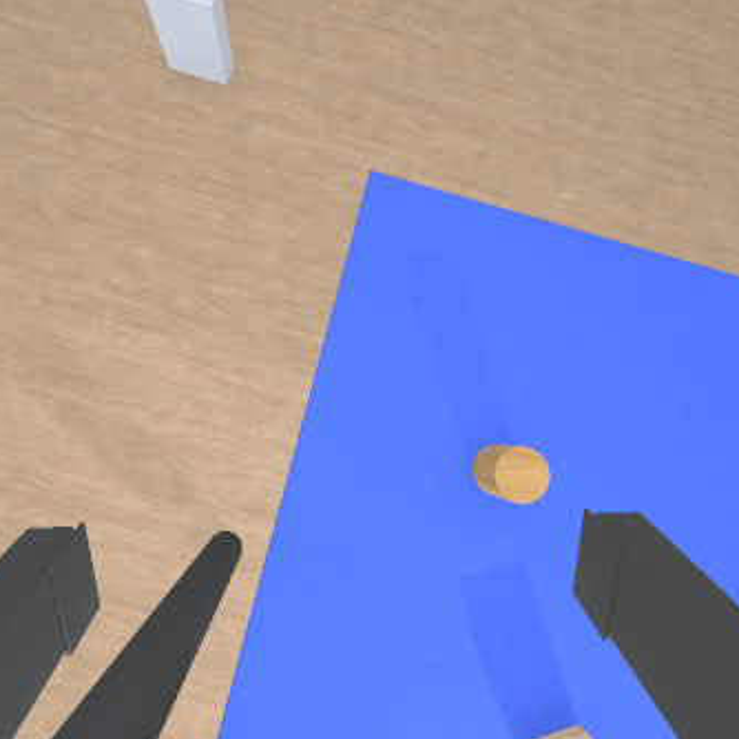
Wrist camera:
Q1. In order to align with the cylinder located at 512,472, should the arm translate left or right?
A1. right

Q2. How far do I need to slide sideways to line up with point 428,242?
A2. 9 cm to the right

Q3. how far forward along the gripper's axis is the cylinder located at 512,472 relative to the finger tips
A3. 25 cm

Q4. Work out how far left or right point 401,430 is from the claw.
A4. 6 cm to the right

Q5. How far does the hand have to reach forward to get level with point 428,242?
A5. 38 cm

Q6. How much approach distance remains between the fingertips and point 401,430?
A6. 31 cm

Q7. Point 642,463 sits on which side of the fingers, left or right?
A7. right

